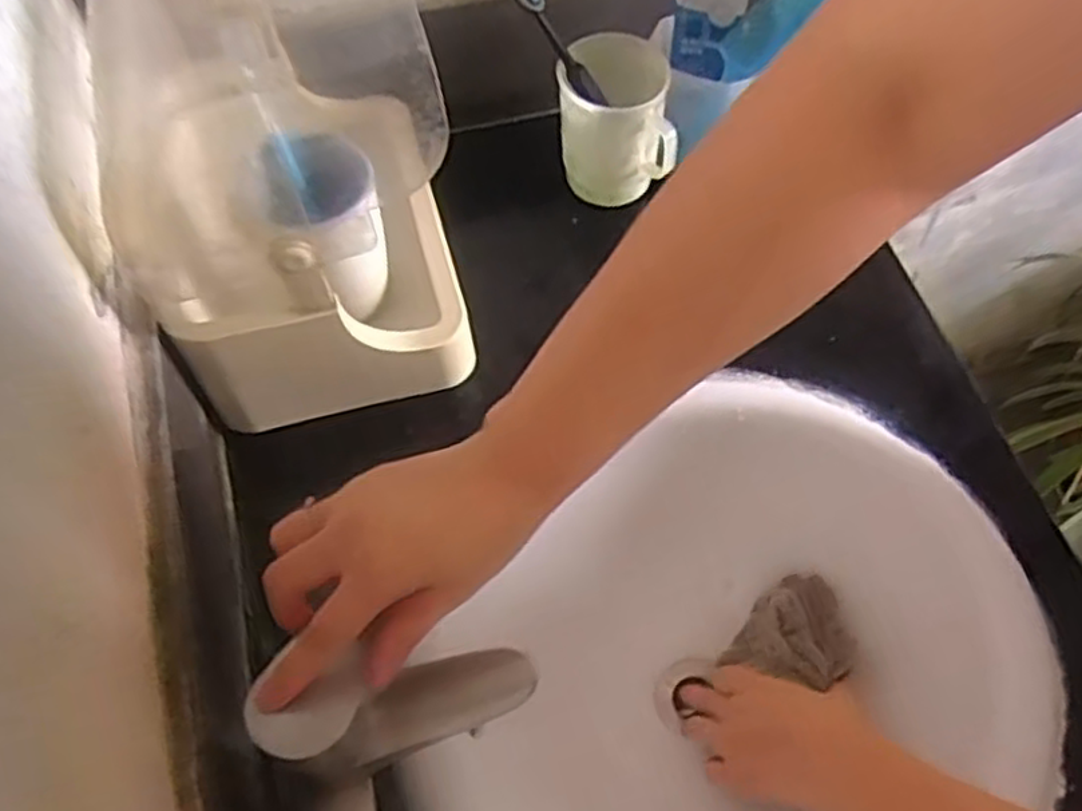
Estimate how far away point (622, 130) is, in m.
0.633
